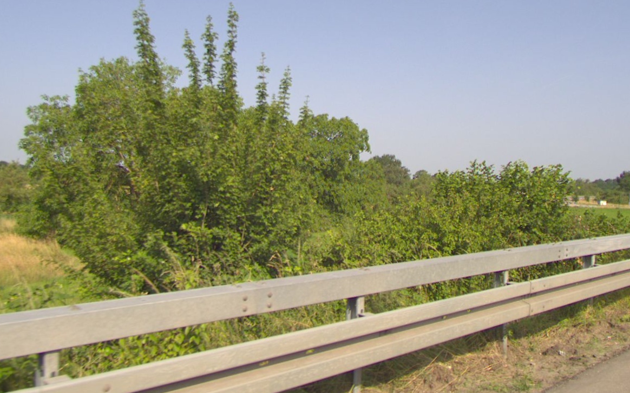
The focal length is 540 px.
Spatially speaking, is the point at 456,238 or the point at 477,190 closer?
the point at 456,238

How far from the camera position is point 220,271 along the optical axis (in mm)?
7391

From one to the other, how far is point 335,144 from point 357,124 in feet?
24.0

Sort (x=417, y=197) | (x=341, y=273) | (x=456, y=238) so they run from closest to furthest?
(x=341, y=273) → (x=456, y=238) → (x=417, y=197)

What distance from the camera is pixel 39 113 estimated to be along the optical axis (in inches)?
1276

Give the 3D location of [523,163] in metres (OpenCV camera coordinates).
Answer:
(4.95, -0.76, 12.85)

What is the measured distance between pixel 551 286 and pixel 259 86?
9207mm

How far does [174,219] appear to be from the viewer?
700cm

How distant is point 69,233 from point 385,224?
5.35 m

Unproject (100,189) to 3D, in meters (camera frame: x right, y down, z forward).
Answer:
(-3.04, -0.09, 7.56)

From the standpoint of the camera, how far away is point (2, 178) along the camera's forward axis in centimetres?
6559

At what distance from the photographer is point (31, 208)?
1400 inches

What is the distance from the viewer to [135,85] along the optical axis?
3187 centimetres

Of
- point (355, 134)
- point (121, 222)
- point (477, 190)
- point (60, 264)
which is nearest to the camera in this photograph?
point (60, 264)

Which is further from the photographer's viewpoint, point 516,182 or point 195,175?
point 516,182

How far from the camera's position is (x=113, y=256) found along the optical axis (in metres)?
6.61

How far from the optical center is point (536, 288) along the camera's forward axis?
459 inches

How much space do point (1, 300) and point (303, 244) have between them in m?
16.1

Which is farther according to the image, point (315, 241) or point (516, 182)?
point (516, 182)

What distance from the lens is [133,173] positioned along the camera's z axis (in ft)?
24.3

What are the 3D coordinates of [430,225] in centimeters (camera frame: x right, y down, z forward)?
(225, 54, 1056)

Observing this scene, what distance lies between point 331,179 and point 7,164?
4046cm

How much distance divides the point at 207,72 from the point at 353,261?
386 centimetres
